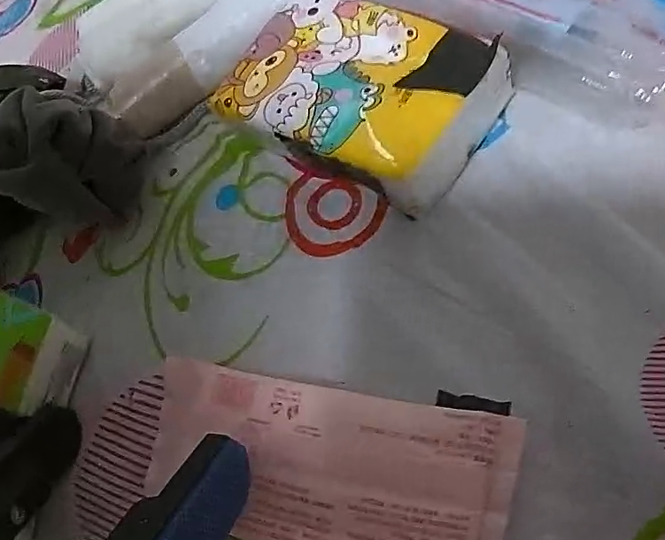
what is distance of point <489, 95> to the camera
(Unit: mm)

It's about 129 mm away.

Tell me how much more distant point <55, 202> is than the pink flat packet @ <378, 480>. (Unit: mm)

41 mm, approximately.

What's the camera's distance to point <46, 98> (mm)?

The camera is 152 mm from point <46, 98>.

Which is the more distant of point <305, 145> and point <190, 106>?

The more distant is point <190, 106>.

